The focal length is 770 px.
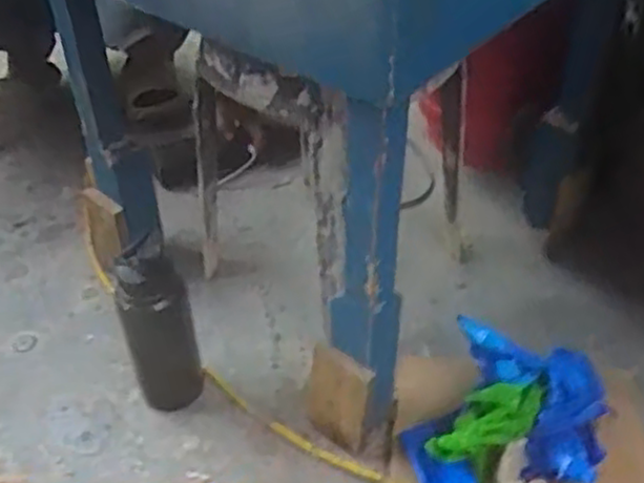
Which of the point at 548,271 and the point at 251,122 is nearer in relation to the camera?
the point at 548,271

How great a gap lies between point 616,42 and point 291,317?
1.983ft

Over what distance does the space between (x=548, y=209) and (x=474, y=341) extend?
0.33 meters

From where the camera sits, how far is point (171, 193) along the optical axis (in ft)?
4.49

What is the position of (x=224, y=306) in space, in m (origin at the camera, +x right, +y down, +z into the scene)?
(-0.149, 0.099, 1.177)

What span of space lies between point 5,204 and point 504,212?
0.89 meters

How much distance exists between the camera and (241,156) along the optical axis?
1.38 meters

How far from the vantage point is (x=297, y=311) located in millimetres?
1149

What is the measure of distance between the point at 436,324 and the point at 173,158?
1.736ft

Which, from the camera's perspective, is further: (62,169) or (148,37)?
(62,169)

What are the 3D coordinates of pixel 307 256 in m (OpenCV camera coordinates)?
(-0.023, 0.024, 1.224)

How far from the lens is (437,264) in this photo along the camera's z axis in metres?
1.22

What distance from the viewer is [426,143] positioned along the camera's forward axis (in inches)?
57.57

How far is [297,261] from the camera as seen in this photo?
1.22 m

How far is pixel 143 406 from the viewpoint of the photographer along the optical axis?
1.04 meters

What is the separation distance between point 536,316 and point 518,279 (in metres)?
0.06

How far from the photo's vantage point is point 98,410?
1051mm

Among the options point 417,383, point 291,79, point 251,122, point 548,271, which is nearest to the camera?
point 291,79

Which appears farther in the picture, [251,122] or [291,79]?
[251,122]

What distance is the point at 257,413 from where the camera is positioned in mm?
1018

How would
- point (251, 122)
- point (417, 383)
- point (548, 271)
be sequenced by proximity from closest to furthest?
point (417, 383), point (548, 271), point (251, 122)

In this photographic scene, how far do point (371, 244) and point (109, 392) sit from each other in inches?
19.33

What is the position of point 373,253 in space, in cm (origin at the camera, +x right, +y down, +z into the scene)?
(5.2, 1.2, 78.3)
